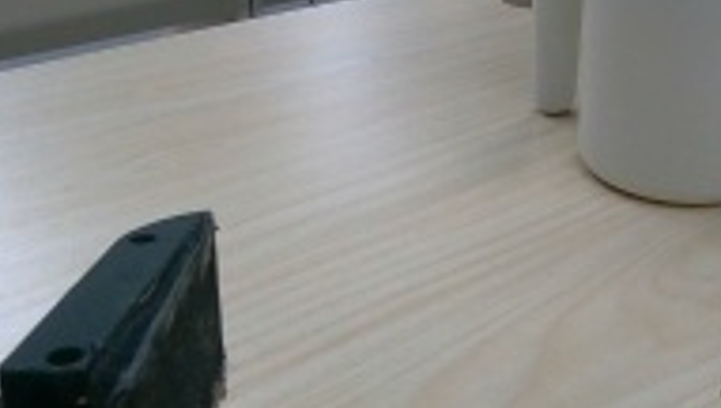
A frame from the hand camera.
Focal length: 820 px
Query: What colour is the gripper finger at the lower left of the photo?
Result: Black or very dark
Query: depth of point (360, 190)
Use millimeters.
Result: It's 291 mm away.
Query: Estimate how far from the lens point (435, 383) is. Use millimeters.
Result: Around 199 mm.
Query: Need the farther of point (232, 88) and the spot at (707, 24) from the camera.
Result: Looks like point (232, 88).
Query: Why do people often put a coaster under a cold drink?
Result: A coaster keeps moisture from the glass from marking the table.
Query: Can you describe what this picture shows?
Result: A dark gripper finger with holes in it reaches over a pale wood-grain table, with part of a whitish rounded object standing at the upper right.
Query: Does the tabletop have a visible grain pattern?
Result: Yes, the tabletop has a visible grain pattern.
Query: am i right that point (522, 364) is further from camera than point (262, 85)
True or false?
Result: False.
